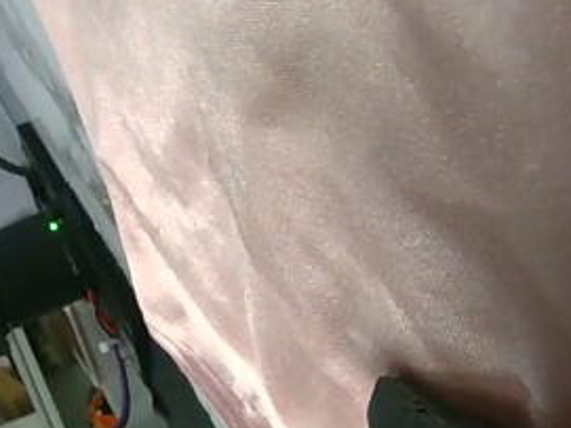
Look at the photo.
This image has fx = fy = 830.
- Which is nearer to the camera, would you say: the spot at column 454, row 266 or the spot at column 386, row 391?
- The spot at column 454, row 266 sits closer.
- Distance of the spot at column 437, row 395 from the lens?
- It's 132 millimeters away.
- i need the depth for the spot at column 60, row 32
- 264 millimeters.
- I want to know how far the spot at column 386, row 391 is from the spot at column 454, row 266.
- Best guess: 37 millimeters.
- camera distance: the spot at column 399, row 241 less than the spot at column 226, row 251? (Y/N)
- Y.
